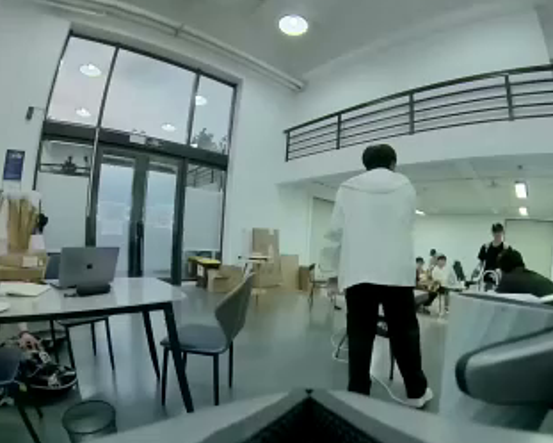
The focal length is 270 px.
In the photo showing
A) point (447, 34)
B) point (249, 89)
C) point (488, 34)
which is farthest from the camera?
point (249, 89)

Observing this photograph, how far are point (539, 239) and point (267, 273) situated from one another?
6.389m

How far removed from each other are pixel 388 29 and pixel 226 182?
173.48 inches

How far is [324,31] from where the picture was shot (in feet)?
15.783

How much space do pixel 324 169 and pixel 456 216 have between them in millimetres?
3675

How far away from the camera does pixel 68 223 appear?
3958mm

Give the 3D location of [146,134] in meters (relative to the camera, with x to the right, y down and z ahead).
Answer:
(-2.438, -1.670, 4.828)

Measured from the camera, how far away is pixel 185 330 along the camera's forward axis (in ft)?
5.146

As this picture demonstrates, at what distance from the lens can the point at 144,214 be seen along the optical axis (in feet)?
15.819

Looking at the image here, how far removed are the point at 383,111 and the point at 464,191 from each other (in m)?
2.401

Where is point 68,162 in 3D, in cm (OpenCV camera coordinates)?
(-348.8, -106.3, 398.7)

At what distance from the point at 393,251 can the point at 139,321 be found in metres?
2.893

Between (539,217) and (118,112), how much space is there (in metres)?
9.145

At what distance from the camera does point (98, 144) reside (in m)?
4.309

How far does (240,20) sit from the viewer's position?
15.764ft

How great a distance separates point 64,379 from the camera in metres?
1.322

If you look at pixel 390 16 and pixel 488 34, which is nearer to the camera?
pixel 488 34

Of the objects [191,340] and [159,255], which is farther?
[159,255]

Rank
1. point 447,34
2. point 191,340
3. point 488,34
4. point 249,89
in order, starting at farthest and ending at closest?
point 249,89 > point 447,34 > point 488,34 > point 191,340

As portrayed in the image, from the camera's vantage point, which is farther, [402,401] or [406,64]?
[406,64]

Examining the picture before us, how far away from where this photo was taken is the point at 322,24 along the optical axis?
4.651m

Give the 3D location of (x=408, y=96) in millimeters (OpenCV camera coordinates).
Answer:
(2187, -2195, 4132)

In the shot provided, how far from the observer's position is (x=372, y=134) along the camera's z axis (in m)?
4.628
